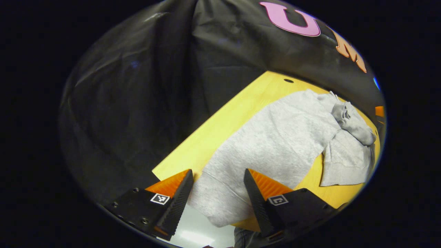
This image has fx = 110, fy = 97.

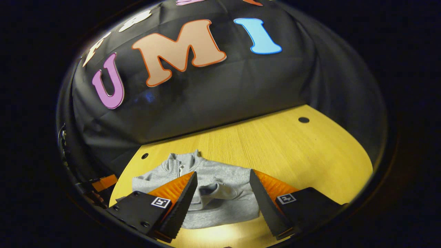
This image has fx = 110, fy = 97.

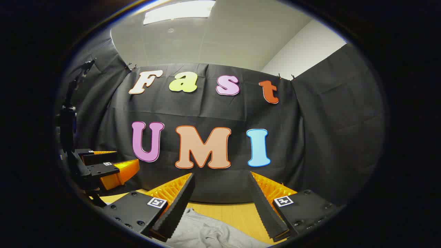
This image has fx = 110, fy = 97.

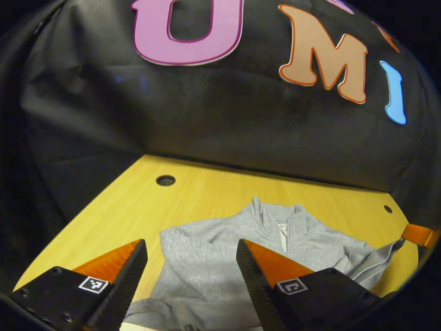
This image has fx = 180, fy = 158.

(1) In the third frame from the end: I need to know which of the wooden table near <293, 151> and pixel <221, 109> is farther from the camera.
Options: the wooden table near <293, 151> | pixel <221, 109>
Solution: pixel <221, 109>
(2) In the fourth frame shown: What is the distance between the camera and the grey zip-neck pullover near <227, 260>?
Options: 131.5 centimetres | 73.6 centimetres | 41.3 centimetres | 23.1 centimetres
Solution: 23.1 centimetres
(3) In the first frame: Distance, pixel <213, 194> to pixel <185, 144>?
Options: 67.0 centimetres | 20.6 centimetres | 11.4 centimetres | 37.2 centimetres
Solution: 11.4 centimetres
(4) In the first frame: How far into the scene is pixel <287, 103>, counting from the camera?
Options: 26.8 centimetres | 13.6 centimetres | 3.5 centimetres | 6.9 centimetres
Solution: 26.8 centimetres
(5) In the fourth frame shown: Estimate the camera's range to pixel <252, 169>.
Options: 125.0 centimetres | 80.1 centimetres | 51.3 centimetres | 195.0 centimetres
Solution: 51.3 centimetres
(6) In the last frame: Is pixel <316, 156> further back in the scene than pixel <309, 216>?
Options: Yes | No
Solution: Yes
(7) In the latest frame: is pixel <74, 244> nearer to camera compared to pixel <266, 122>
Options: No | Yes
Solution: Yes
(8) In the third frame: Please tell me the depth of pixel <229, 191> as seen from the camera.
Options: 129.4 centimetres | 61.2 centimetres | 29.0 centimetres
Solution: 61.2 centimetres
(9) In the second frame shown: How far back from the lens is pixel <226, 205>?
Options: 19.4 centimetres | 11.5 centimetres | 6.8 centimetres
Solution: 19.4 centimetres
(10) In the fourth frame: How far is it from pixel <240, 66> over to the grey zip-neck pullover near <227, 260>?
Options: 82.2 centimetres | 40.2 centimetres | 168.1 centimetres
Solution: 40.2 centimetres
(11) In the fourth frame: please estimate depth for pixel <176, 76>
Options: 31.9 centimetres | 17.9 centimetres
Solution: 31.9 centimetres
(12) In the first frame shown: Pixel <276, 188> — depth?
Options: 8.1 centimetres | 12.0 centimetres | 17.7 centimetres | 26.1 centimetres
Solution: 8.1 centimetres
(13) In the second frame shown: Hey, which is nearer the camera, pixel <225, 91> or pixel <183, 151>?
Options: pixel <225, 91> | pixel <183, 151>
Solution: pixel <225, 91>
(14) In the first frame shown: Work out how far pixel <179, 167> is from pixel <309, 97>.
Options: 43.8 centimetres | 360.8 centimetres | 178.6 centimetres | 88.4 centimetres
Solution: 43.8 centimetres
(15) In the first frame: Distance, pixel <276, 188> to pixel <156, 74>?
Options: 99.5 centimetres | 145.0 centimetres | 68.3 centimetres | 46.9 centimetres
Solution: 46.9 centimetres
